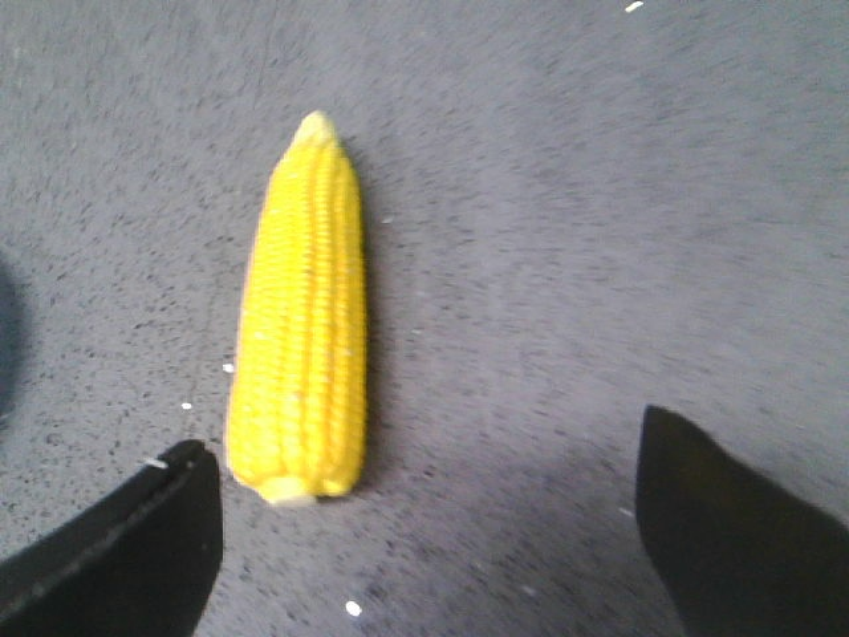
### Ignore everything else; how wide is the corn, in cm?
4.8

### Depth estimate for the corn, please. Answer in cm.
22.3

